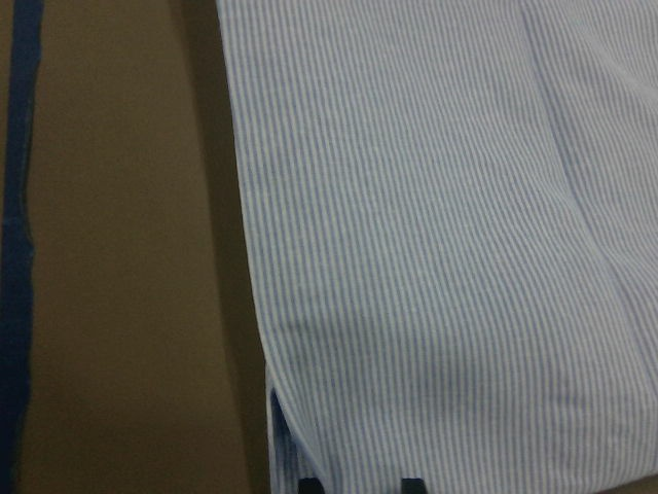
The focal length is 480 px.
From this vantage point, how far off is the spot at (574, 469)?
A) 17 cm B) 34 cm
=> A) 17 cm
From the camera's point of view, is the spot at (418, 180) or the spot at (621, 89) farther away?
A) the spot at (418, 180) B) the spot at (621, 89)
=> B) the spot at (621, 89)
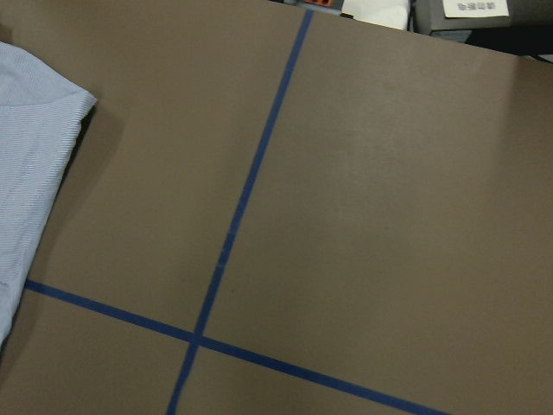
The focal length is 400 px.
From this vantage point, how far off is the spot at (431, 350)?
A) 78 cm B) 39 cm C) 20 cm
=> B) 39 cm
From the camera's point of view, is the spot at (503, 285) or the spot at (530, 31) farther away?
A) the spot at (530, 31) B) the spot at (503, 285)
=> A) the spot at (530, 31)
